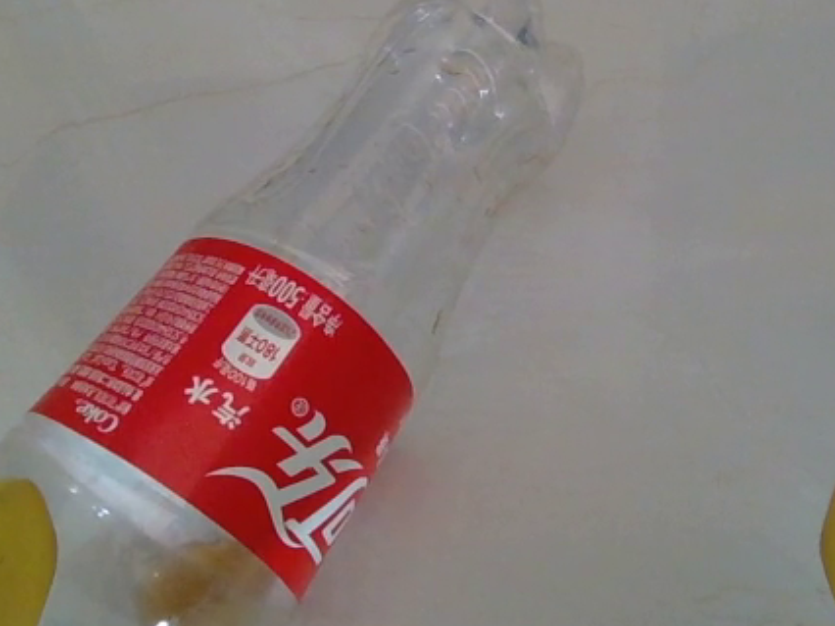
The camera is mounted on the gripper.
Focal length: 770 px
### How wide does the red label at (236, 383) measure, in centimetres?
5.6

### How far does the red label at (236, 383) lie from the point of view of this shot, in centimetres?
13.3

